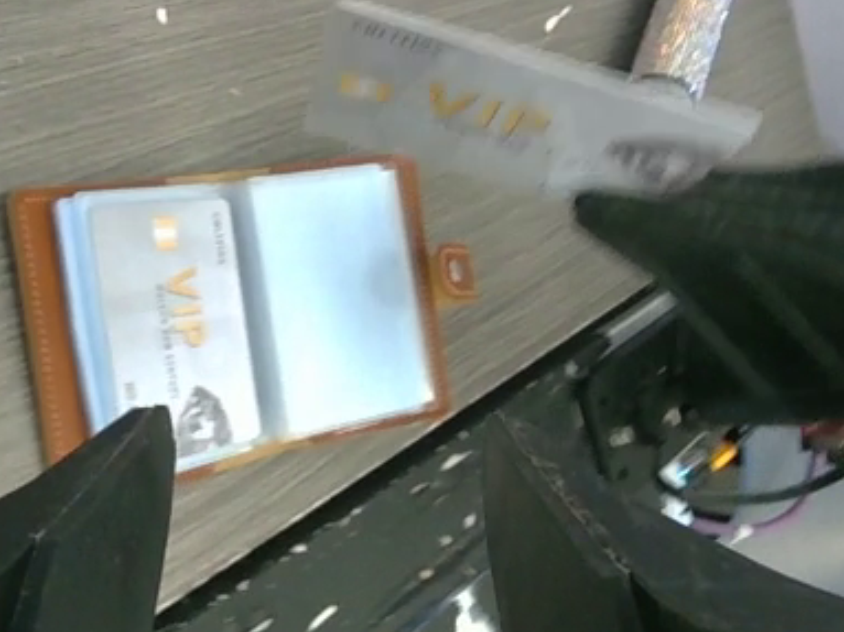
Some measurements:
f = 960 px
Operator: If a hand at the photo's centre reaches for the exposed credit card at (168, 285), does it go right or left? Return JSON.
Robot: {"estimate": "left"}
Operator: If the camera rolled a full turn around its lens axis, which side of the image would the card holder at (234, 296) be on, left or right? Return JSON.
Robot: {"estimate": "left"}
